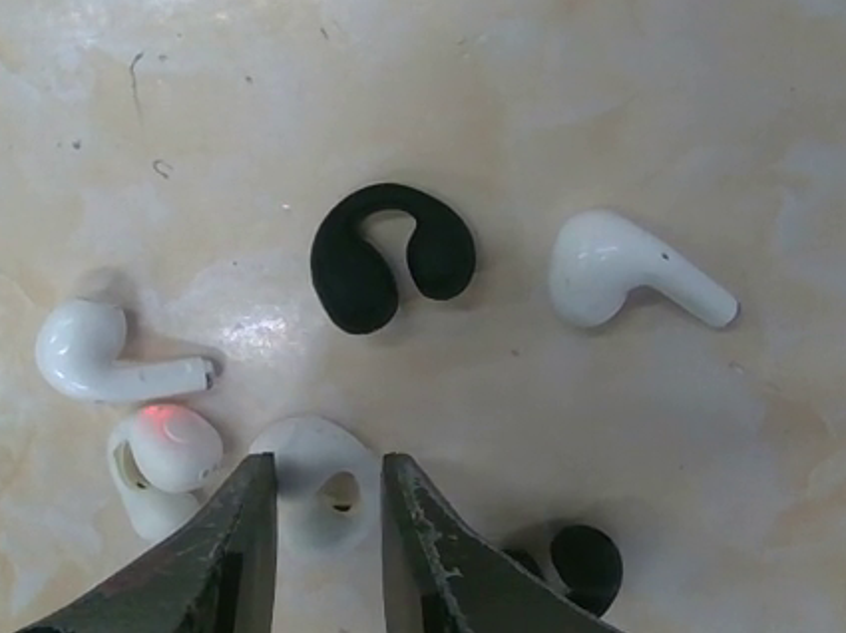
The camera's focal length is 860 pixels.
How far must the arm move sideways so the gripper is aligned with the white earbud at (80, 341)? From here, 0.044 m to the left.
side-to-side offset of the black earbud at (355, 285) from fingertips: About 0.004 m to the right, I think.
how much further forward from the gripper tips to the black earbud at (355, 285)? Around 0.019 m forward.
